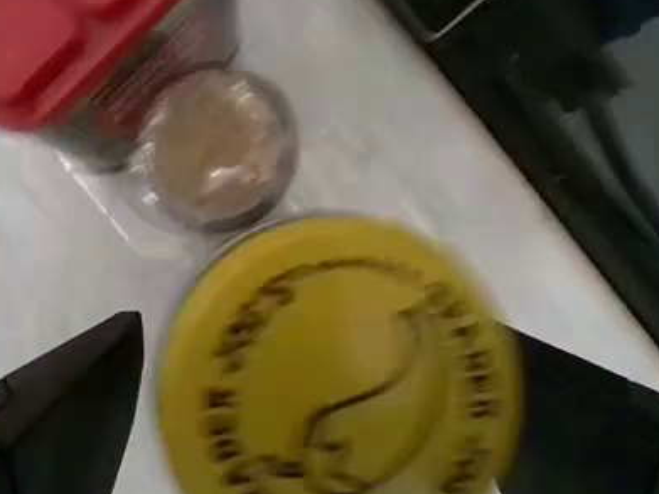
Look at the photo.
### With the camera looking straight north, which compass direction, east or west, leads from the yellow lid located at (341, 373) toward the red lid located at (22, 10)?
west

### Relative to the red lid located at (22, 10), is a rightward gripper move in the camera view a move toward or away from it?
away from

